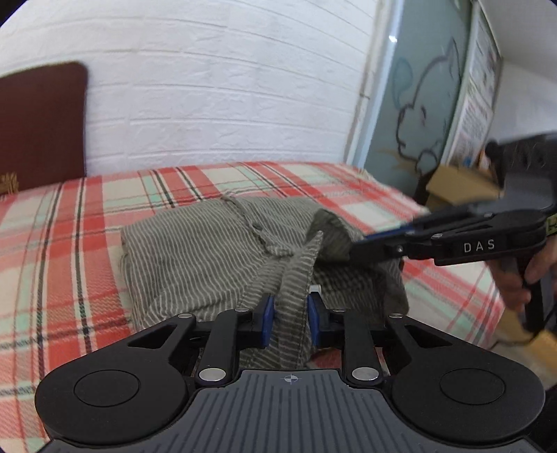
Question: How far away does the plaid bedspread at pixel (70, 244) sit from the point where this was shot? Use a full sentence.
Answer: The camera is separated from the plaid bedspread at pixel (70, 244) by 0.242m.

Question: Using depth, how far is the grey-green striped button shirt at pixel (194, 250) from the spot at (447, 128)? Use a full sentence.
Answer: The distance from the grey-green striped button shirt at pixel (194, 250) to the spot at (447, 128) is 1.608m.

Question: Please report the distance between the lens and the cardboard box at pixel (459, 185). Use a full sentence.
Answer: Seen from the camera, the cardboard box at pixel (459, 185) lies at a depth of 0.911m.

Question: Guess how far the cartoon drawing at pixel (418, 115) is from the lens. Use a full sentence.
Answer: The cartoon drawing at pixel (418, 115) has a depth from the camera of 1.004m.

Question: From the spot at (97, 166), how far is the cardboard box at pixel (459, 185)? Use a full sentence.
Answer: The distance from the spot at (97, 166) to the cardboard box at pixel (459, 185) is 1.222m.

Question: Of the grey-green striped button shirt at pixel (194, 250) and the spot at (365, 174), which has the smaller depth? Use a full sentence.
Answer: Of the grey-green striped button shirt at pixel (194, 250) and the spot at (365, 174), the one in front from the camera's view is the grey-green striped button shirt at pixel (194, 250).

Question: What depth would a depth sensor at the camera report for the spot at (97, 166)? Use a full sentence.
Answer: In camera coordinates, the spot at (97, 166) has a depth of 0.427m.

